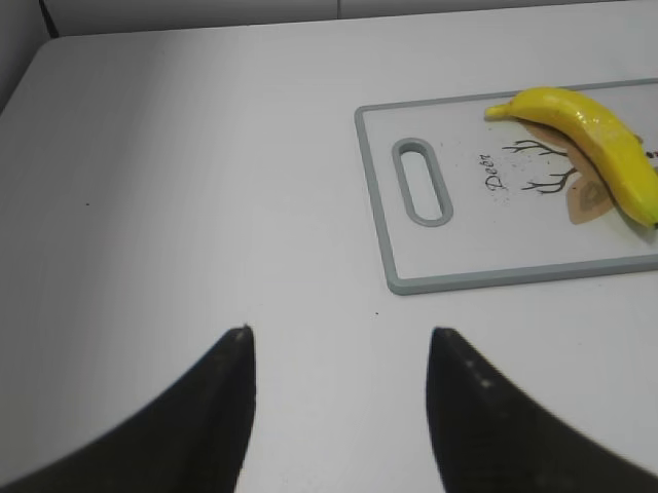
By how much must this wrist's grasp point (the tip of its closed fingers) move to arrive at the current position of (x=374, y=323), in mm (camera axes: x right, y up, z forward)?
(29, -34, 250)

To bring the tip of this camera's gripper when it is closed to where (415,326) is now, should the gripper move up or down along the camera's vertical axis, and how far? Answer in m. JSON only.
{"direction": "down", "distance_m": 0.036}

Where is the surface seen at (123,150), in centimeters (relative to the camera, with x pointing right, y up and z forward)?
(-20.6, 8.1, 50.3)

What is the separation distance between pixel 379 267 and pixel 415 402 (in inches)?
4.31

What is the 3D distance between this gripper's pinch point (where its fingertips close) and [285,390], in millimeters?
235

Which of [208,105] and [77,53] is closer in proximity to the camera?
[208,105]

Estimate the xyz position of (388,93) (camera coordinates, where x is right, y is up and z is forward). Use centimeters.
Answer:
(6.0, 14.9, 54.5)

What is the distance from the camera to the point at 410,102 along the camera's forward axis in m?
0.526

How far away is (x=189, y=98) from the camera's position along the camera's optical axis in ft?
1.817

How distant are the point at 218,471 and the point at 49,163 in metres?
0.489

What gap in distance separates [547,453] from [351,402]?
0.277 meters

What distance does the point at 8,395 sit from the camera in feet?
1.130

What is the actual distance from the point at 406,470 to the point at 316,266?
0.163 metres

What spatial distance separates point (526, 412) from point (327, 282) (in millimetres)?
314

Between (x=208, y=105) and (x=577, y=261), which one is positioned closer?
(x=577, y=261)

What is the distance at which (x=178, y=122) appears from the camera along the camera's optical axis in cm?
52.8

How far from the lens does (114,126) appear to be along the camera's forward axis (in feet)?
1.729

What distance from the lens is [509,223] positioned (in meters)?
0.418

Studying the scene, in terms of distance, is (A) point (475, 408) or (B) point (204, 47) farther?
(B) point (204, 47)

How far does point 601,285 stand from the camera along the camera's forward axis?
0.384m

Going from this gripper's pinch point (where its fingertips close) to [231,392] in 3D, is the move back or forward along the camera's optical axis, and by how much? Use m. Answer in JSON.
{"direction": "back", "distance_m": 0.024}

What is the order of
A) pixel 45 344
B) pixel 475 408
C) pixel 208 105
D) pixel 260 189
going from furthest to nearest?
pixel 208 105
pixel 260 189
pixel 45 344
pixel 475 408

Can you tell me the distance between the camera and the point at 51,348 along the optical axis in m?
0.366

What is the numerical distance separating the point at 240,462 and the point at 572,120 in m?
0.452

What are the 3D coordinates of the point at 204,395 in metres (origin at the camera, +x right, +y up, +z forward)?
(-0.022, -0.028, 0.086)

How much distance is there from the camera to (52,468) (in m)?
0.065

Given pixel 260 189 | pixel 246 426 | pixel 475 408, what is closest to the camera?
pixel 475 408
